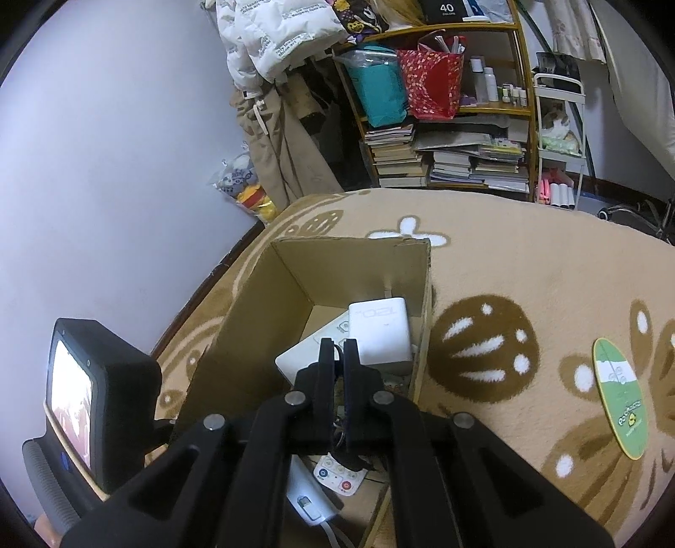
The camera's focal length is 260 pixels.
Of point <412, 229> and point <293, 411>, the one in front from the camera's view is point <293, 411>.
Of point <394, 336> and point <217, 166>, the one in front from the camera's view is point <394, 336>.
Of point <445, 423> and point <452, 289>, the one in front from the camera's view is point <445, 423>.
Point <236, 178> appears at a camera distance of 39.4 inches.
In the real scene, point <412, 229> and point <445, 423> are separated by 12.2 inches, point to point.
